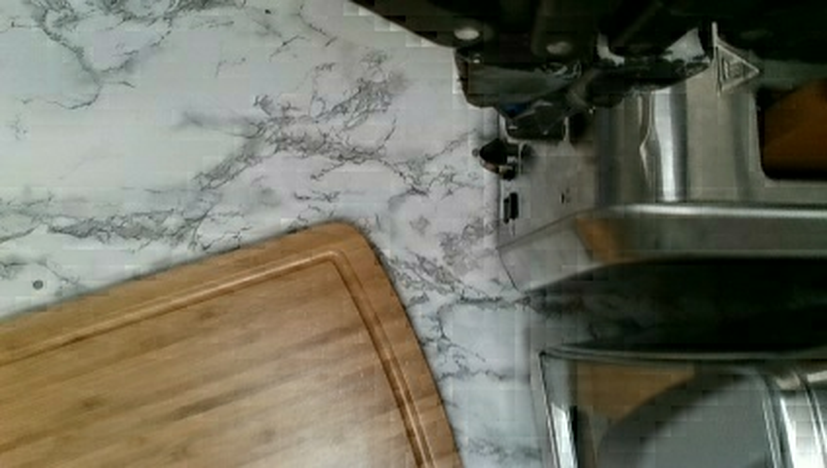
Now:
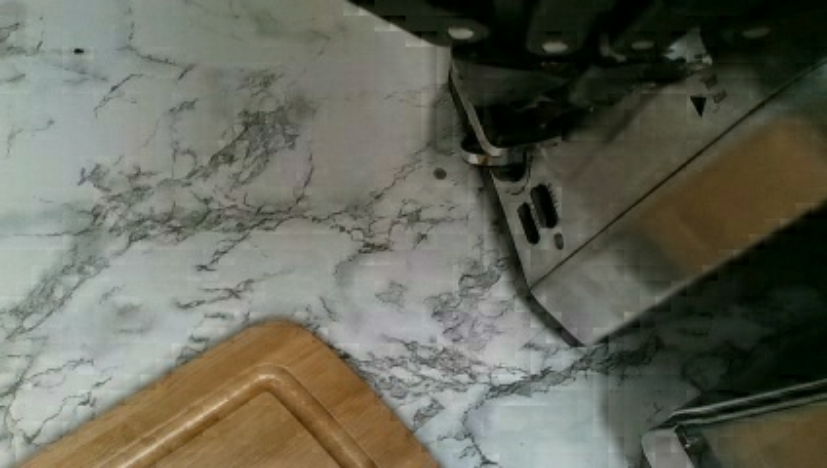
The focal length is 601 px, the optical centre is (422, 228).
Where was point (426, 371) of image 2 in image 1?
[425, 276]
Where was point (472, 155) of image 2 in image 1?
[483, 161]
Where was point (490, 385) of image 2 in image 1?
[461, 296]
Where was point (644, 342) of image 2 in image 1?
[572, 300]
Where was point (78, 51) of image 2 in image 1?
[267, 11]
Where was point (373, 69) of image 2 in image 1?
[455, 65]
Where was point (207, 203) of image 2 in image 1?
[325, 137]
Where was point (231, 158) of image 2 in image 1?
[345, 110]
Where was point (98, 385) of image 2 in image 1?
[244, 229]
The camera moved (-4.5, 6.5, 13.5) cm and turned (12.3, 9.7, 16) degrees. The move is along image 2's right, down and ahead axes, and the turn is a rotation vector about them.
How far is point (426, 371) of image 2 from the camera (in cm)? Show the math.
In image 1: (425, 276)
Lens distortion: small
Without the rotation = (425, 276) rotated by (-12.3, -9.7, -16) degrees = (354, 422)
Disparity in x = 354 - 426 = -72 px
Pixels from centre = 354 - 422 = -68 px
Depth = (focal length * move right - pixels from centre * move ahead) / disparity = (601 * (-4.5) - (-68) * 13.5) / (-72) = (-2704.5 - (-918)) / (-72) = -1786.5 / (-72) = 24.8 cm
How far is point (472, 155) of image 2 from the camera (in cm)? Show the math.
In image 1: (483, 161)
Lens distortion: small
Without the rotation = (483, 161) rotated by (-12.3, -9.7, -16) degrees = (379, 289)
Disparity in y = 289 - 155 = 134 px
Pixels from centre = 289 - 228 = 61 px
Depth = (focal length * move down - pixels from centre * move ahead) / disparity = (601 * 6.5 - 61 * 13.5) / 134 = (3906.5 - 823.5) / 134 = 3083 / 134 = 23.0 cm
